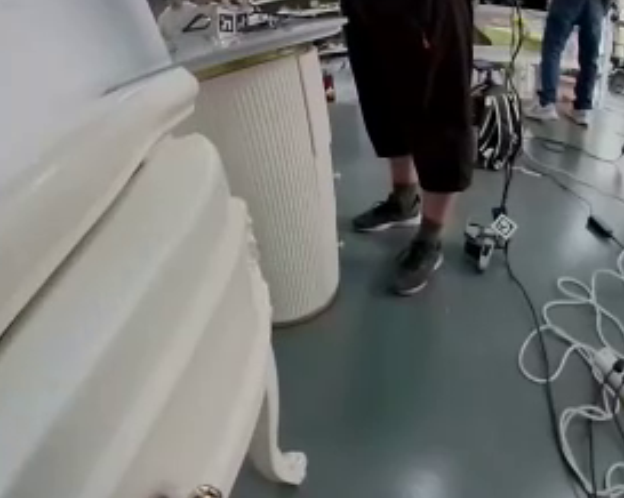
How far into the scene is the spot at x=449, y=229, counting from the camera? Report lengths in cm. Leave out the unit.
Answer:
147.2
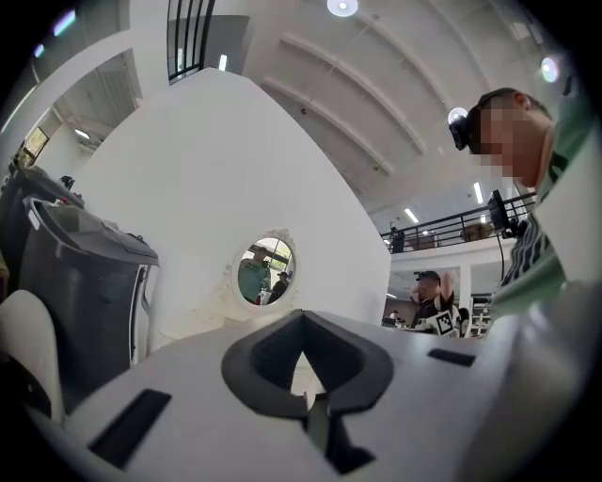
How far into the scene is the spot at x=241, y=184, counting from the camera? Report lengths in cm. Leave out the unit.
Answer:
113.2
